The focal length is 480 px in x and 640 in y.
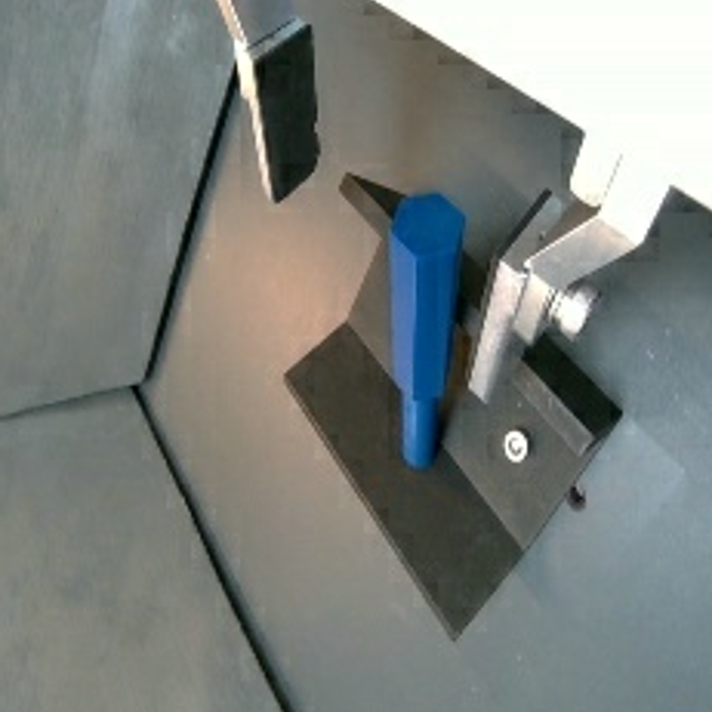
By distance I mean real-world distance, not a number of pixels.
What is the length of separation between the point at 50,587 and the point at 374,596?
0.24 meters

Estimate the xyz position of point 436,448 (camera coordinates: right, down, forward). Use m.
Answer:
(0.035, 0.031, 0.212)

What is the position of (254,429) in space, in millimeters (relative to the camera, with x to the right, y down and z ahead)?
(-66, 36, 314)

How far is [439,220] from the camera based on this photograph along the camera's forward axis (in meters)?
0.14

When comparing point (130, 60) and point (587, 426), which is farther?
point (130, 60)

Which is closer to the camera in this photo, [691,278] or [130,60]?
[691,278]

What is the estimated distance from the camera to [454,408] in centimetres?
21.7

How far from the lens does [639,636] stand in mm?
179

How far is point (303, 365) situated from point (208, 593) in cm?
16.5

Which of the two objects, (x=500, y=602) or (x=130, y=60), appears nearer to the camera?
(x=500, y=602)

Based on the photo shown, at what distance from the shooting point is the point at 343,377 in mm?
239

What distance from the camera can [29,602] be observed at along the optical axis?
13.28 inches

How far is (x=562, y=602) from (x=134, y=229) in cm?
31.8

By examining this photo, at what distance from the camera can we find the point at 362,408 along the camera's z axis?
0.23m

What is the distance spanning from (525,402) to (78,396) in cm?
35.7

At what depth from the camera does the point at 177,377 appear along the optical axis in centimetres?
36.9

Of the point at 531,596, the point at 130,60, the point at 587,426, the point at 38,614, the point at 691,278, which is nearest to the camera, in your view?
the point at 587,426

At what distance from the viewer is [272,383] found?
301mm

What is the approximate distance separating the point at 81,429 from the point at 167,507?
0.10 meters

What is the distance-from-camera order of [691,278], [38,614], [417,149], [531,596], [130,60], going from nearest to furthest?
[691,278]
[531,596]
[417,149]
[130,60]
[38,614]

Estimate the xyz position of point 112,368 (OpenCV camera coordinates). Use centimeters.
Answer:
(-19.5, 0.7, 38.3)

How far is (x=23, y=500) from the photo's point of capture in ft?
1.21

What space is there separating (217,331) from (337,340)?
123 mm
